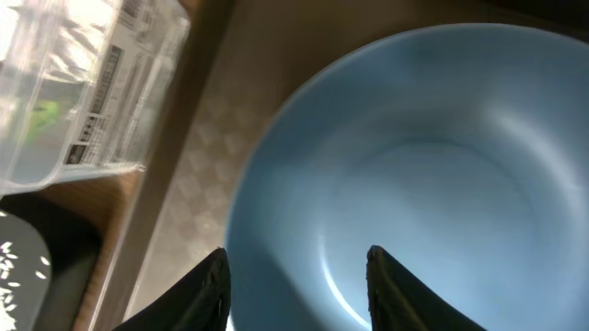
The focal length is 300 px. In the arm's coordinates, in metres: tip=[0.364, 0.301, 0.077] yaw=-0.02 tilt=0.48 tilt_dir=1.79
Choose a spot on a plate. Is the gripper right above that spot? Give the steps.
Plate: pixel (420, 159)
Spot straight below the gripper: (307, 230)
Error right in the image ≈ 0.062 m
Error up in the image ≈ 0.041 m
Image right, in the arm's axes = (cos(yaw), sin(yaw)) = (cos(-0.02), sin(-0.02)) = (1.000, -0.020)
Image up, in the arm's axes = (-sin(yaw), cos(yaw)) = (0.020, 1.000)
Move = error right × image right + error up × image up = 0.062 × (1.000, -0.020) + 0.041 × (0.020, 1.000) = (0.063, 0.040) m
Goal = tip + move = (0.364, 0.301) + (0.063, 0.040) = (0.427, 0.341) m
Length of the move = √(0.063² + 0.040²) = 0.075 m
Lined up (within 0.02 m)? 0.075 ≥ 0.02, so no
